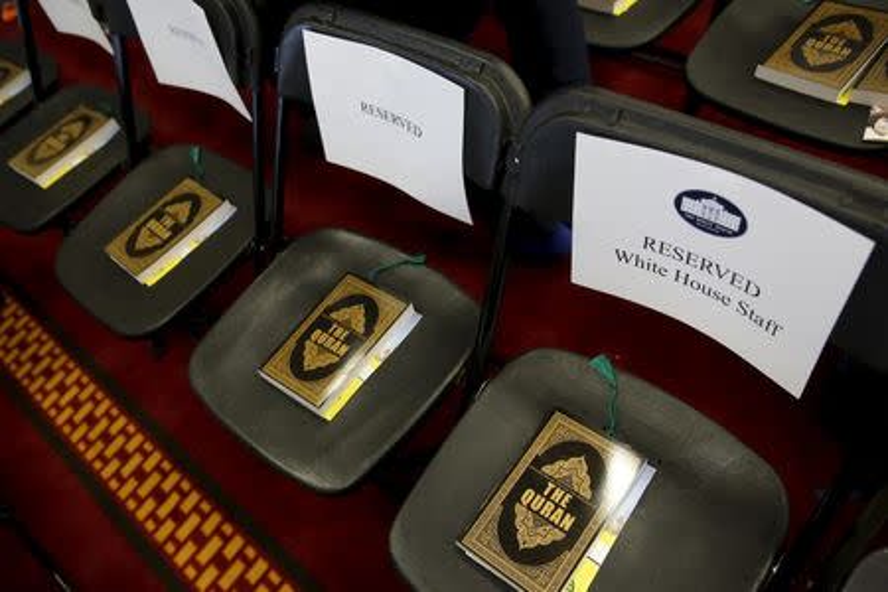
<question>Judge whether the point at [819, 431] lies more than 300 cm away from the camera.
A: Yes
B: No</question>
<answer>B</answer>
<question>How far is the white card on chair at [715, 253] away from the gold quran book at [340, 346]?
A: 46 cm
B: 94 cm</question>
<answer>A</answer>
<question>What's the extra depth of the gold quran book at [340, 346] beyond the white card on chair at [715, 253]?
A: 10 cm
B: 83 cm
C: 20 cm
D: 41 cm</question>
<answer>C</answer>
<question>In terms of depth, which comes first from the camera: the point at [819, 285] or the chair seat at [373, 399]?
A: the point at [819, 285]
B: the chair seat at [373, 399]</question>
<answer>A</answer>
